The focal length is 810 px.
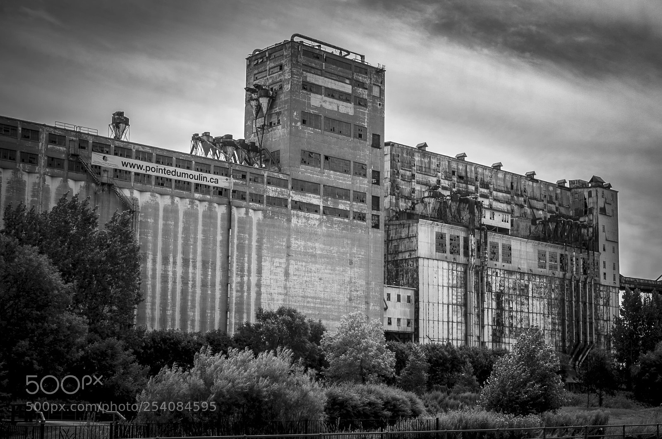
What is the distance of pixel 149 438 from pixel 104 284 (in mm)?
44019

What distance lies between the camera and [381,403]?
58.7 meters

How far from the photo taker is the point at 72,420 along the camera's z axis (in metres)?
52.7

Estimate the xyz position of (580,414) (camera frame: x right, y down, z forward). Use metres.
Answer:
(18.84, 14.79, 61.38)

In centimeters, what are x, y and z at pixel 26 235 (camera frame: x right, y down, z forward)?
(-2678, 138, 7144)

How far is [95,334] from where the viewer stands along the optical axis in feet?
227

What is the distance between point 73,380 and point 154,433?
76.5 feet

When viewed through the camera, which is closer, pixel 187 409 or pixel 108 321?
pixel 187 409

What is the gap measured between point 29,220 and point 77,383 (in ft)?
59.0

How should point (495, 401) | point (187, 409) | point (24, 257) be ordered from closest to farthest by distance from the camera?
point (187, 409), point (24, 257), point (495, 401)

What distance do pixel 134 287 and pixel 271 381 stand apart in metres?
34.4

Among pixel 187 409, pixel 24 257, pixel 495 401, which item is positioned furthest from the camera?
pixel 495 401

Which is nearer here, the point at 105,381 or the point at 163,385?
the point at 163,385

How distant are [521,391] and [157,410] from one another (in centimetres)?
3362

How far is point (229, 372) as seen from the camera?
46.9 m

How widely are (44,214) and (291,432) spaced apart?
39854mm

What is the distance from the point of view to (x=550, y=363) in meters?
69.2

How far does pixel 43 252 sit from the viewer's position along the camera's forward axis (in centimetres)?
7119

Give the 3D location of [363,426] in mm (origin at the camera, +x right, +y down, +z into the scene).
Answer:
(2169, 13843, 54219)

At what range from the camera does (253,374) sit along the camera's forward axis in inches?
1892

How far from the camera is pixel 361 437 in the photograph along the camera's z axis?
142 ft

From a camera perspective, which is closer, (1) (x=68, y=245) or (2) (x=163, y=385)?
(2) (x=163, y=385)

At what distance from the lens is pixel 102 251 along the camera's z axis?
2975 inches
